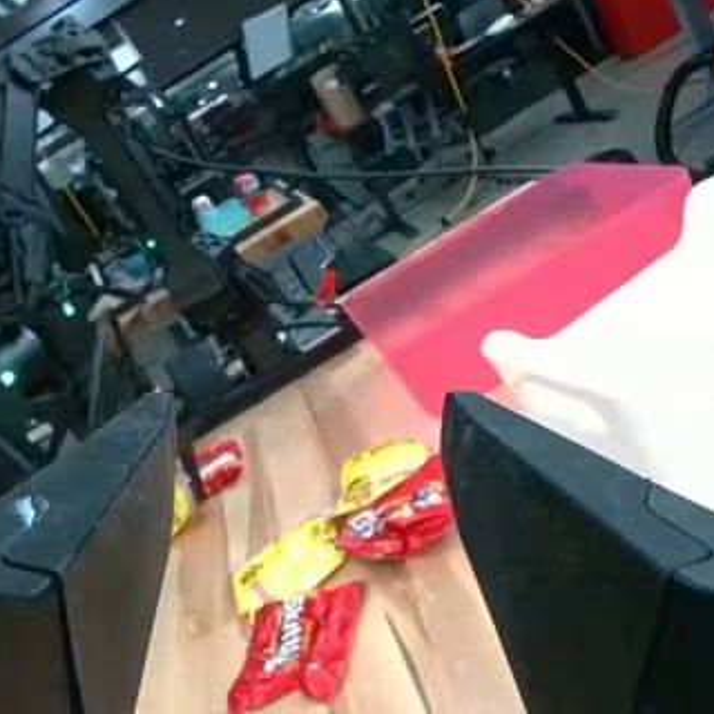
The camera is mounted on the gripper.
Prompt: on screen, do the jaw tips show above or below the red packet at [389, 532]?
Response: above

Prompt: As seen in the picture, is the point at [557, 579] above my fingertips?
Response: no

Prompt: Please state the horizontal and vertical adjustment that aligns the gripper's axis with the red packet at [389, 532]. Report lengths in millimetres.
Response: 63 right; 209 down

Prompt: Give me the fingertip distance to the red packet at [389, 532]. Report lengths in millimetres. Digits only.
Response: 330

